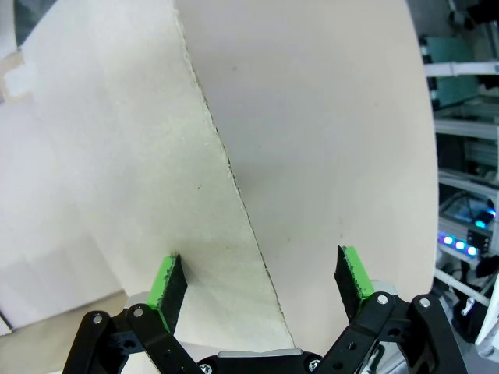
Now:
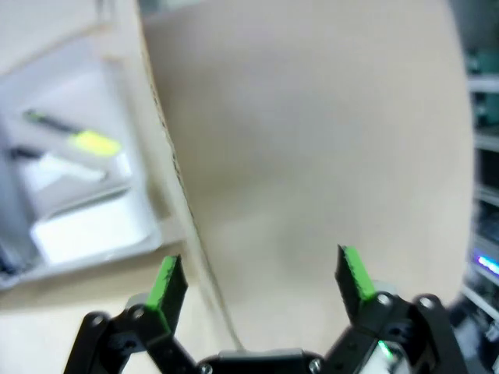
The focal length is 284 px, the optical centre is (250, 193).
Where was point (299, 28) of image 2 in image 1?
[238, 28]
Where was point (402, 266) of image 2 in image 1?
[372, 271]
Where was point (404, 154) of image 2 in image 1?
[363, 156]
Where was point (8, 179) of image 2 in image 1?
out of view
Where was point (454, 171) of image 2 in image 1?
[418, 166]
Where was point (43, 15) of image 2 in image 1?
out of view
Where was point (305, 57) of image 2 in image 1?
[246, 61]
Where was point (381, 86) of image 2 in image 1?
[334, 85]
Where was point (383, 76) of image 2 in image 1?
[335, 74]
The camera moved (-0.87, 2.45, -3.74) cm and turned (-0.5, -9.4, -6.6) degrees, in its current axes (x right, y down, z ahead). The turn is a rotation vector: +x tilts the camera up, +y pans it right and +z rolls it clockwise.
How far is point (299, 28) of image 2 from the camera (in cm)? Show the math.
In image 1: (238, 28)
Lens distortion: too large to triangulate
Estimated depth: about 29.3 cm
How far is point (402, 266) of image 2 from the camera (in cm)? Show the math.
In image 1: (372, 271)
Lens distortion: too large to triangulate
Estimated depth: about 41.1 cm
